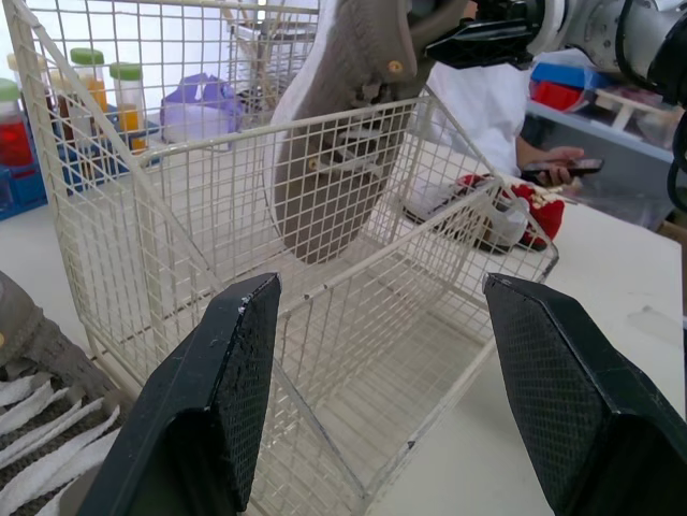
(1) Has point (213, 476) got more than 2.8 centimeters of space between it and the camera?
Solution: yes
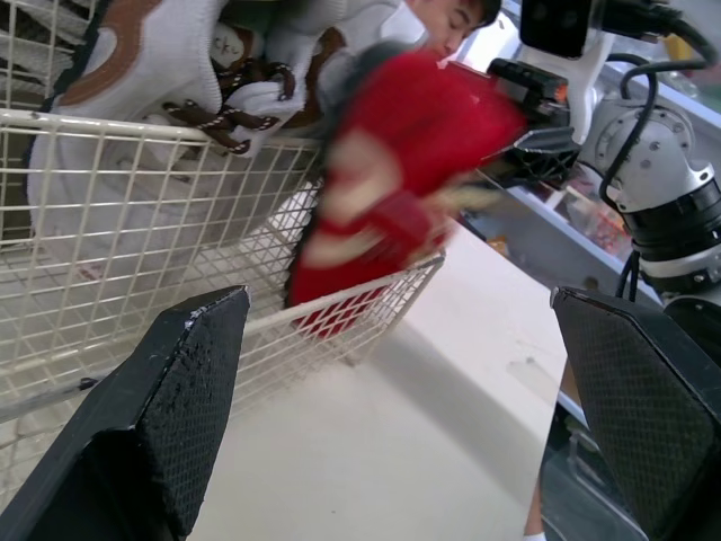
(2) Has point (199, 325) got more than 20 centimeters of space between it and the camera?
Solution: no
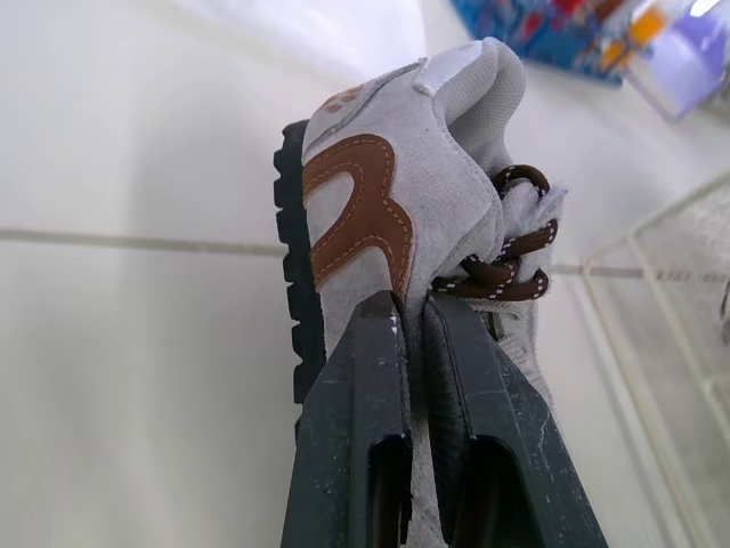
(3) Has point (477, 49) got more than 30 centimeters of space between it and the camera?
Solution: no
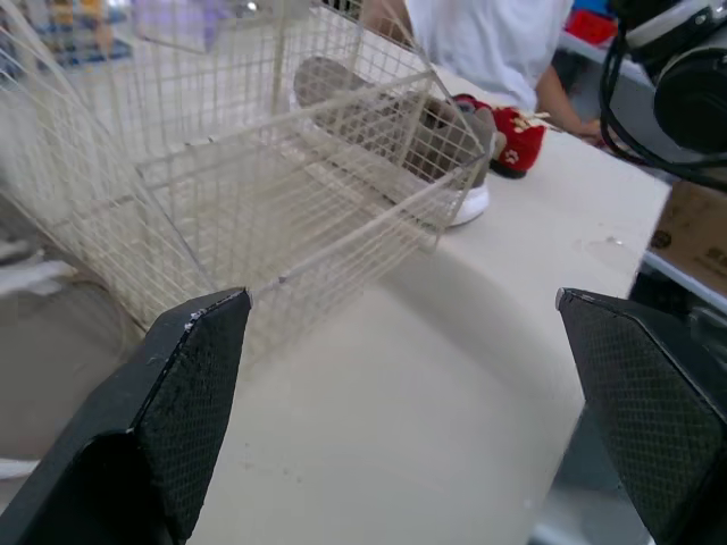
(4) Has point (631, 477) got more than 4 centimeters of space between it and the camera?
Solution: yes
